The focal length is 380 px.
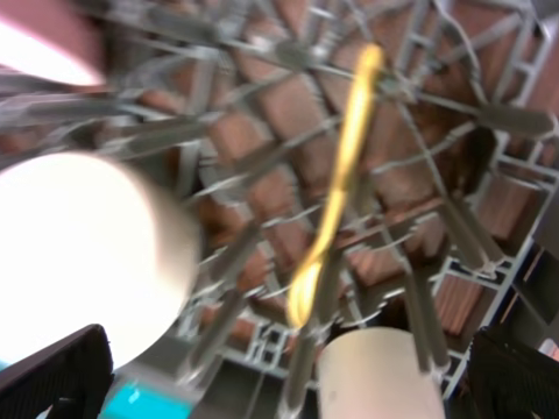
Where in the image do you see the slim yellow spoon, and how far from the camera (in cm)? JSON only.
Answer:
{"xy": [345, 175], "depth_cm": 21.0}

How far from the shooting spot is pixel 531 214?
0.708 feet

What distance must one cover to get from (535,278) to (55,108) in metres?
0.297

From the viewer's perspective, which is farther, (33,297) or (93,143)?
(93,143)

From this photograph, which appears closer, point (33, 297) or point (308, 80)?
point (33, 297)

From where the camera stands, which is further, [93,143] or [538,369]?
[93,143]

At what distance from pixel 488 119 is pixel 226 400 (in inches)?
9.42

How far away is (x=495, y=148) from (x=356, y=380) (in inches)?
6.01

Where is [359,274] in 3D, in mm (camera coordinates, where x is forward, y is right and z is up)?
(255, 54, -44)

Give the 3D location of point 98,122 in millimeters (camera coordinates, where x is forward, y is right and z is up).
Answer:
(257, -122, 59)

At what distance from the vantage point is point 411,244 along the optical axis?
0.795 ft

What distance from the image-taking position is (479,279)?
23.0 cm

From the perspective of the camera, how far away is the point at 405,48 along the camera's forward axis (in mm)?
208

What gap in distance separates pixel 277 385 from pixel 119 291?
0.155 metres

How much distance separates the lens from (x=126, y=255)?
185 mm

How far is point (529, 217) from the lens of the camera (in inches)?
8.53

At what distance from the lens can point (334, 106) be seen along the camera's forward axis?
22.8 cm

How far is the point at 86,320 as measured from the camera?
18.4 cm
